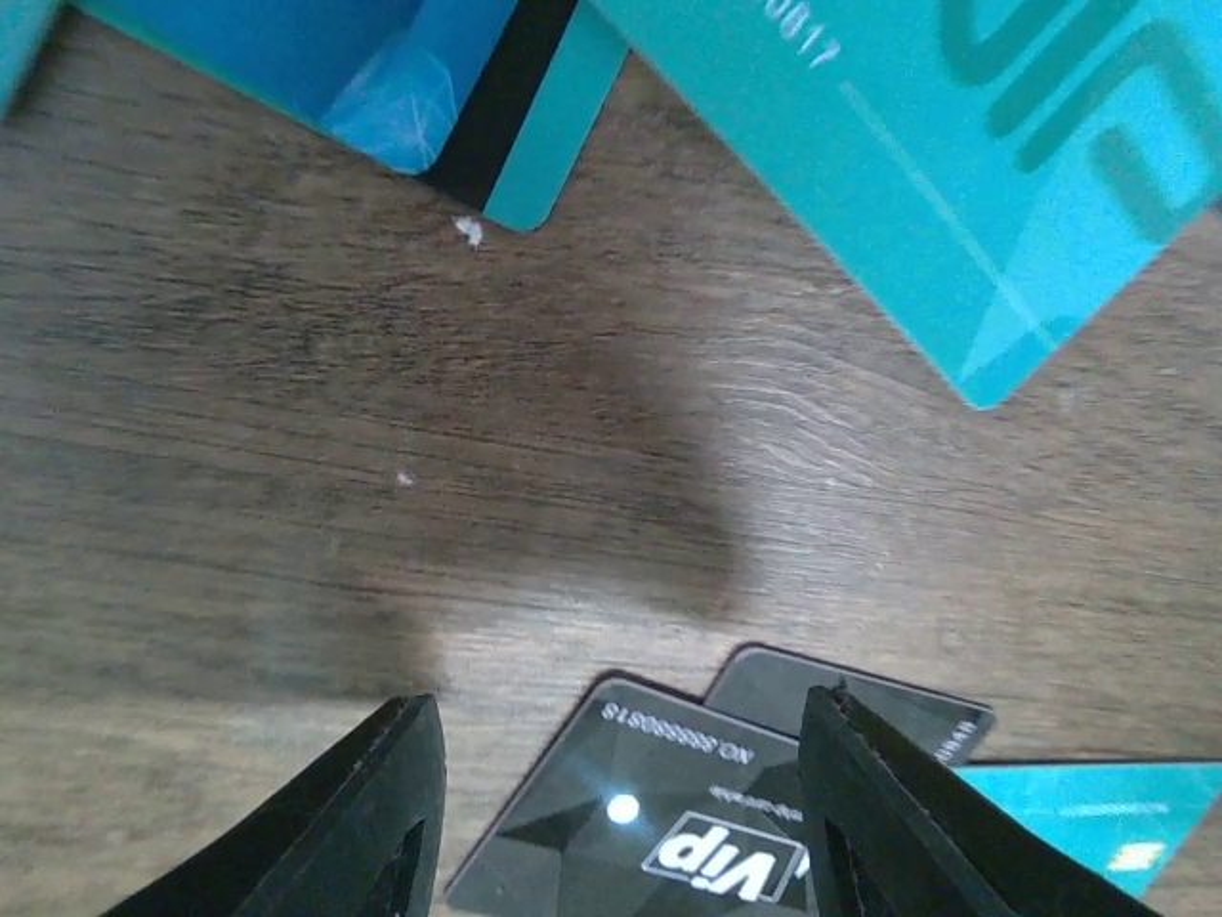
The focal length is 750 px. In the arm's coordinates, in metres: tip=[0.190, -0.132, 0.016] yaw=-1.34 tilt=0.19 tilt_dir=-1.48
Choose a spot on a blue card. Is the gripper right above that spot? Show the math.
Blue card: pixel (472, 96)
Going straight down, the gripper lands at: (606, 670)
Offset right in the picture ≈ -0.011 m
Offset up in the picture ≈ 0.074 m
Picture right, in the arm's axes = (cos(yaw), sin(yaw)) = (cos(-1.34), sin(-1.34)) = (0.229, -0.973)
Picture up, in the arm's axes = (-sin(yaw), cos(yaw)) = (0.973, 0.229)
Move = offset right × picture right + offset up × picture up = -0.011 × (0.229, -0.973) + 0.074 × (0.973, 0.229) = (0.069, 0.028) m
New position = tip + move = (0.190, -0.132) + (0.069, 0.028) = (0.259, -0.104) m
Length of the move = √(0.069² + 0.028²) = 0.074 m
Lined up (within 0.02 m)? 0.074 ≥ 0.02, so no
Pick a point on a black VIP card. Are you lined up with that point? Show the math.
Black VIP card: pixel (760, 686)
Going straight down, the gripper lands at: (606, 670)
Offset right in the picture ≈ 0.023 m
Offset up in the picture ≈ -0.007 m
Picture right, in the arm's axes = (cos(yaw), sin(yaw)) = (cos(-1.34), sin(-1.34)) = (0.229, -0.973)
Picture up, in the arm's axes = (-sin(yaw), cos(yaw)) = (0.973, 0.229)
Move = offset right × picture right + offset up × picture up = 0.023 × (0.229, -0.973) + (-0.007) × (0.973, 0.229) = (-0.002, -0.024) m
New position = tip + move = (0.190, -0.132) + (-0.002, -0.024) = (0.188, -0.156) m
Length of the move = √((-0.002)² + (-0.024)²) = 0.024 m
Lined up (within 0.02 m)? 0.024 ≥ 0.02, so no
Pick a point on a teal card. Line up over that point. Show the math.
Teal card: pixel (999, 157)
Going straight down, the gripper lands at: (606, 670)
Offset right in the picture ≈ 0.043 m
Offset up in the picture ≈ 0.067 m
Picture right, in the arm's axes = (cos(yaw), sin(yaw)) = (cos(-1.34), sin(-1.34)) = (0.229, -0.973)
Picture up, in the arm's axes = (-sin(yaw), cos(yaw)) = (0.973, 0.229)
Move = offset right × picture right + offset up × picture up = 0.043 × (0.229, -0.973) + 0.067 × (0.973, 0.229) = (0.075, -0.026) m
New position = tip + move = (0.190, -0.132) + (0.075, -0.026) = (0.265, -0.158) m
Length of the move = √(0.075² + (-0.026)²) = 0.079 m
Lined up already (within 0.02 m)? 0.079 ≥ 0.02, so no
